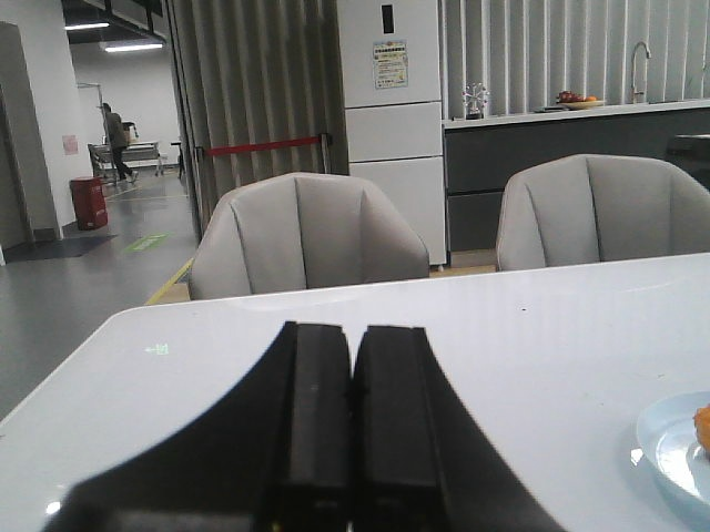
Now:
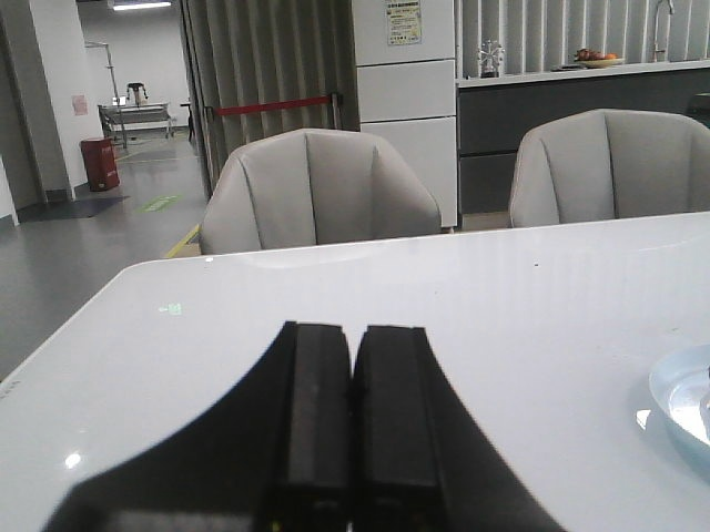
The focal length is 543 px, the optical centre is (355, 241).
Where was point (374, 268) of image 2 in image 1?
[364, 313]
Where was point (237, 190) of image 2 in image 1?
[228, 233]
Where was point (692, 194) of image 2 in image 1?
[674, 237]
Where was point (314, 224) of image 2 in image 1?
[304, 267]
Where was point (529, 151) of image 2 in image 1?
[514, 195]
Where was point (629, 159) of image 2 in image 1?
[611, 202]
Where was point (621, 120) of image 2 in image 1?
[602, 165]
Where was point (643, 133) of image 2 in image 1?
[624, 177]
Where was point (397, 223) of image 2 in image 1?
[387, 265]
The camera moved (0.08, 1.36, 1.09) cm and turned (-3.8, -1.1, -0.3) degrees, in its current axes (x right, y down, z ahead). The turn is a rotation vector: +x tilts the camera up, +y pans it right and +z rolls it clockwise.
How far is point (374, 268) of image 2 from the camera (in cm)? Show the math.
Same point in image 1: (364, 313)
Lens distortion: small
With the camera's turn undone = (364, 313) rotated by (3.8, 1.1, 0.3) degrees = (374, 277)
Disparity in y = 277 − 268 = 9 px, too small to triangulate
Depth by eye ≈ 79.4 cm
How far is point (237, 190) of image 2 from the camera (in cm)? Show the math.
Same point in image 1: (228, 233)
Lens distortion: small
With the camera's turn undone = (228, 233) rotated by (3.8, 1.1, 0.3) degrees = (239, 196)
Disparity in y = 196 − 190 = 6 px, too small to triangulate
Depth by eye ≈ 111.4 cm
